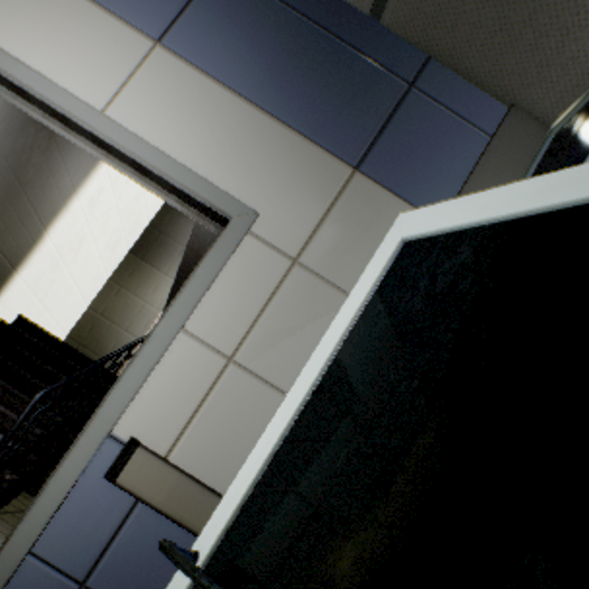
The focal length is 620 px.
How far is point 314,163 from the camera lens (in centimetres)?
277

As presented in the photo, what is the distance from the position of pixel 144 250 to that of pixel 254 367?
274 inches

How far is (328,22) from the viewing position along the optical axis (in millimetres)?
3006

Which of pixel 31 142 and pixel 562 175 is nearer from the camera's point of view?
pixel 562 175

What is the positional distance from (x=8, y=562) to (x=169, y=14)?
2.34 metres

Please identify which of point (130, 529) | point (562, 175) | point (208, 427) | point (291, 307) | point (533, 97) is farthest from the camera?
point (533, 97)

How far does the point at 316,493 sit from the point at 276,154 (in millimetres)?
1861

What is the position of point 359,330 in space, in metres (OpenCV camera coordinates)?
(0.15, 0.09, 1.47)

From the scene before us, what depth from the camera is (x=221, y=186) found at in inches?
105

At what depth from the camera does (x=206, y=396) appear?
237 cm

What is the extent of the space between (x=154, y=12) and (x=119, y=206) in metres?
5.13

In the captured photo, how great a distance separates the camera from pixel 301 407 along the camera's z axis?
55.9 inches

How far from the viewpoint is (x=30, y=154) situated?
5310 mm

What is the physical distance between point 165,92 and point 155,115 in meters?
0.12

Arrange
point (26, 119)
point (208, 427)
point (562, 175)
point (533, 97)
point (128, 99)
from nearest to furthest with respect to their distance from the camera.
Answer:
point (562, 175)
point (208, 427)
point (128, 99)
point (533, 97)
point (26, 119)

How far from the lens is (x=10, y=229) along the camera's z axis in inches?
222

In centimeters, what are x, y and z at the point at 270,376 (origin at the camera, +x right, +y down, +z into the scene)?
(-10, 34, 244)

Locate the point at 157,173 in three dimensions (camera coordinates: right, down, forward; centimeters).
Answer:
(-57, -47, 263)

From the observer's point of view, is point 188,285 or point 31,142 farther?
point 31,142

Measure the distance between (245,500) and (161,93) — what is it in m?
1.97

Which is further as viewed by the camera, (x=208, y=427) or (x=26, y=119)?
(x=26, y=119)

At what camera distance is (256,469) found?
1.36 m

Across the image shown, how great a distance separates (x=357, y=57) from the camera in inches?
117
